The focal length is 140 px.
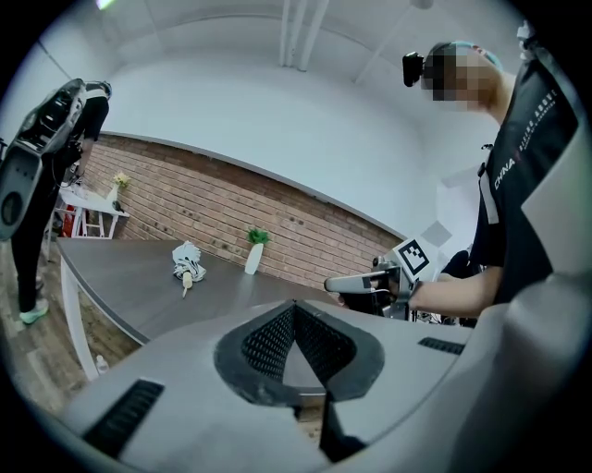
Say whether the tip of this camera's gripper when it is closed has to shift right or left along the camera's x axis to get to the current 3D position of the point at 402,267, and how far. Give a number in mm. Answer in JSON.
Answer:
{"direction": "right", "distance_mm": 167}

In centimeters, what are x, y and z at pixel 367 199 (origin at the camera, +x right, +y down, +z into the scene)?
(58.6, -27.8, 103.3)

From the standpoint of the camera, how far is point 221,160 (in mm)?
931

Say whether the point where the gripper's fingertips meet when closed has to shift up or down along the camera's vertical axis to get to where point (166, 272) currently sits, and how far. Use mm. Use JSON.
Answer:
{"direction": "down", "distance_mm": 92}

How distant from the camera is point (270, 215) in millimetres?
1024

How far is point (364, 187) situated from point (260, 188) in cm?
83.1

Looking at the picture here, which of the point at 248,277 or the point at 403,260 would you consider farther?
the point at 248,277

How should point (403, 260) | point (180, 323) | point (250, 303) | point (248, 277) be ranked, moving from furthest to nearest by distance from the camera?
point (248, 277)
point (250, 303)
point (180, 323)
point (403, 260)

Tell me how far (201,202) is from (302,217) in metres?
0.783

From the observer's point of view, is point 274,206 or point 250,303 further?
point 274,206

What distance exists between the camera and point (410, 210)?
3.677 feet

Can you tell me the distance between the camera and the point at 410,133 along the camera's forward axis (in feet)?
4.045

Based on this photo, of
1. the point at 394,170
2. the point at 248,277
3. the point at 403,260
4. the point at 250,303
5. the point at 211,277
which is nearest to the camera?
the point at 403,260

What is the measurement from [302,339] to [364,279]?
15.7 centimetres

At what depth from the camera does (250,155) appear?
0.888 m

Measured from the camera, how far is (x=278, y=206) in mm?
1039

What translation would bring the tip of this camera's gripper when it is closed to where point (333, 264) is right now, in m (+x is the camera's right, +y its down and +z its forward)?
(0.306, 0.200, 0.985)

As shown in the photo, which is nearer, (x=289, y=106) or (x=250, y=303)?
(x=250, y=303)

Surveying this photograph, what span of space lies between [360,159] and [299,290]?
115.4cm

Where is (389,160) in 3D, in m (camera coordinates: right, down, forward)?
(0.926, -0.716, 1.115)

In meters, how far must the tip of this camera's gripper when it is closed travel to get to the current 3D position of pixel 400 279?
0.176

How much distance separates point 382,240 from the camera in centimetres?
120.0

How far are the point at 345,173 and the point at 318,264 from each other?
75.3cm

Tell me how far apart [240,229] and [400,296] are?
985 mm

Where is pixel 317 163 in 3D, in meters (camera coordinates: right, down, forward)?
(0.172, -0.522, 0.974)

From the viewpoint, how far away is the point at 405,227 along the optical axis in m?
1.097

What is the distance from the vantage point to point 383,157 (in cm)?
110.1
